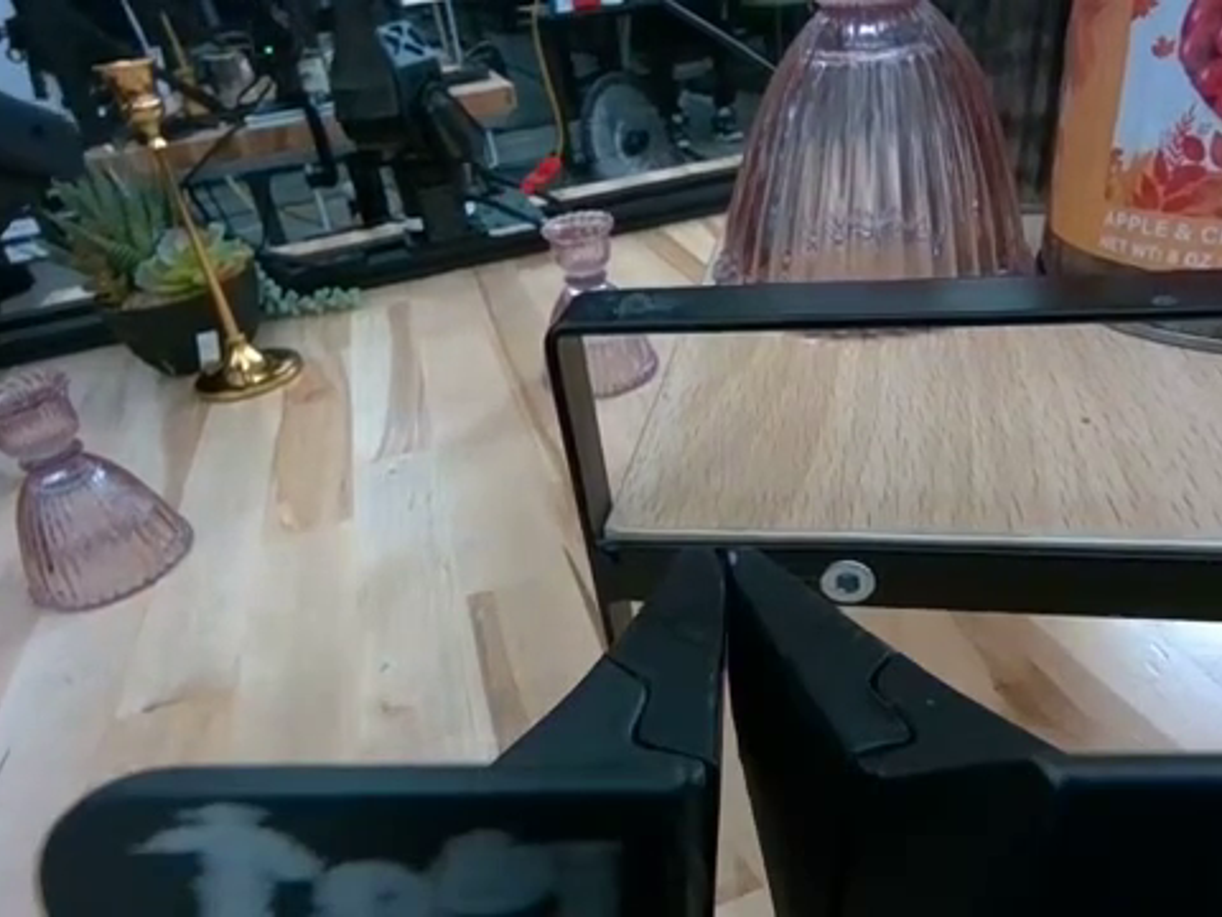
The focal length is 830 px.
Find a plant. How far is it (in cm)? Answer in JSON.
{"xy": [105, 233], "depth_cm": 54.0}
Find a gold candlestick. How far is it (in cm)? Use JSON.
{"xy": [258, 370], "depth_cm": 53.1}
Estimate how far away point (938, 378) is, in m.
0.142
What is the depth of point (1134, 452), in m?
0.120
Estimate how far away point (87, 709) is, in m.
0.304
